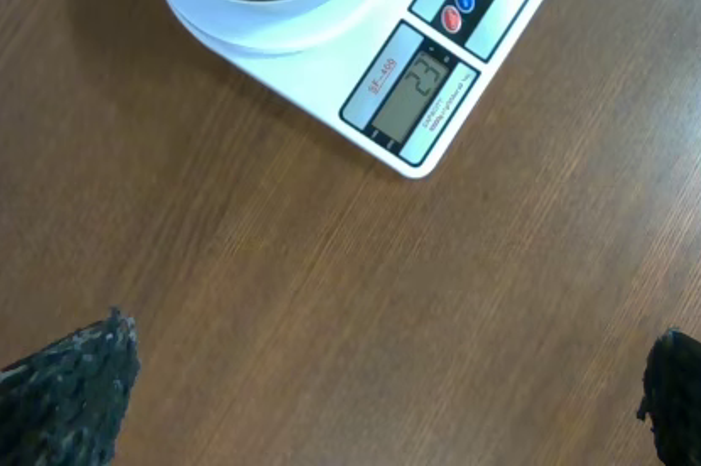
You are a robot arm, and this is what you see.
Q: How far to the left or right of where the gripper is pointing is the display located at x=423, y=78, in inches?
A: Maybe 0.5 in to the right.
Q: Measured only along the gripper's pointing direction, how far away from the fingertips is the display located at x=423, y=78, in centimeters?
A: It's 23.4 cm.
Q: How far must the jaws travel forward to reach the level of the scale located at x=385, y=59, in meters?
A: Still 0.237 m.
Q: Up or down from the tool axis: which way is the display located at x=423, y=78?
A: Go down.
